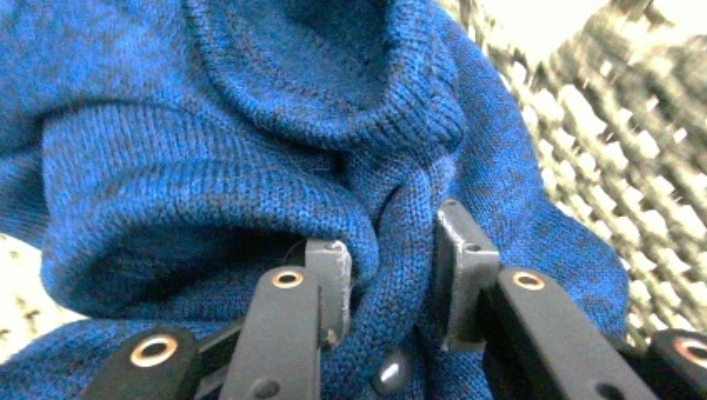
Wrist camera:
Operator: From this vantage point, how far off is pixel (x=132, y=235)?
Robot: About 80 mm.
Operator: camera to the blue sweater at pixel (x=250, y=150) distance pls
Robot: Close to 88 mm.
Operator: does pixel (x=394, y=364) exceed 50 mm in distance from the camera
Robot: yep
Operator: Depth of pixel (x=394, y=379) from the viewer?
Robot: Roughly 85 mm.
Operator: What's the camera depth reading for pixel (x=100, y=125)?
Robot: That's 86 mm.
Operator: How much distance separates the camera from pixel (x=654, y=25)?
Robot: That's 86 mm.
